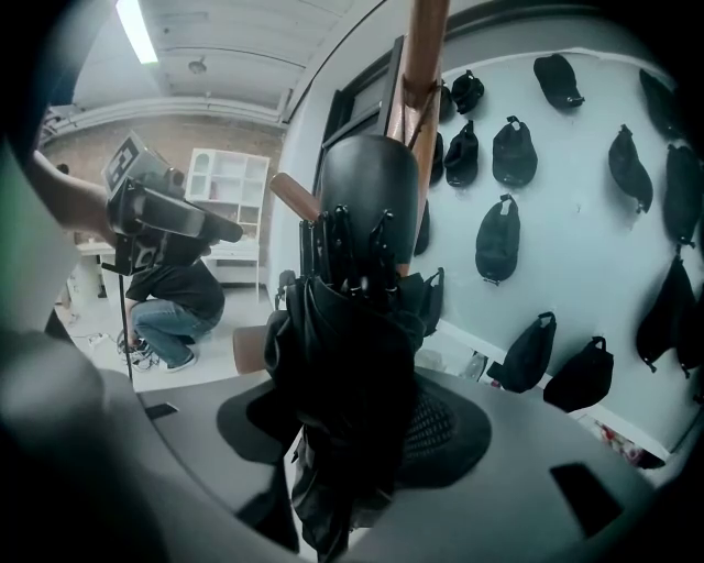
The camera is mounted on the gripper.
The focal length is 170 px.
From this vantage point, how far off is the folded black umbrella at (347, 374) (meters)? Number only.
0.077
Guess how far pixel (262, 264) is from the lens. In meters, please. Number only.
2.301
How far away from the viewer does pixel (488, 284) sit (meters)? Number only.
0.464
If I'm looking through this camera, how far away is pixel (263, 254) (meters)? Number only.
2.275
How far does the camera sit from pixel (448, 187) (meters)? Number only.
0.564
How much distance lies between pixel (488, 284) and the folded black umbrella at (347, 374), point to point (meters)? Number only.
0.599
